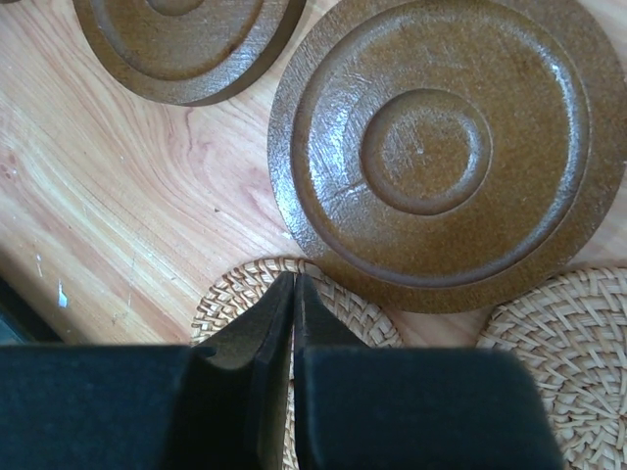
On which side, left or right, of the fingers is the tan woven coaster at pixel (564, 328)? Right
